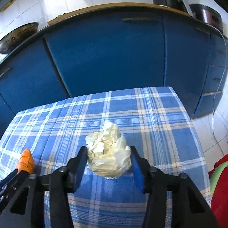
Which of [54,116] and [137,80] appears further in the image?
[137,80]

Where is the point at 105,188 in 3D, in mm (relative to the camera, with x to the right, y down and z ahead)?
(-9, 92, 110)

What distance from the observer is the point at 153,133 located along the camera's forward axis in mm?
155

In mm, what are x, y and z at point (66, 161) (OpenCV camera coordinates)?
(-73, 73, 144)

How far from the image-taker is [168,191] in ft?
0.304

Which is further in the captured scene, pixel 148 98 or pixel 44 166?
pixel 148 98

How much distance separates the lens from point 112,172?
0.099 m

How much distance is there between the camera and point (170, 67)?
1.426 ft

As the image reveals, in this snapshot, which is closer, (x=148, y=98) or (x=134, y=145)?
(x=134, y=145)

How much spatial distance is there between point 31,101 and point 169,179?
0.589m

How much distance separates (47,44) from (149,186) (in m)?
0.473

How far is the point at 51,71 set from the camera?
1.186ft

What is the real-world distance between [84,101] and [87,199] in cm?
20.4

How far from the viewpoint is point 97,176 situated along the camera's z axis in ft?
0.404

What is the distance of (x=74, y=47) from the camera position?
321 mm

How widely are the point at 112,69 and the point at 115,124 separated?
34.6cm

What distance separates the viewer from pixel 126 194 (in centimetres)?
10.1
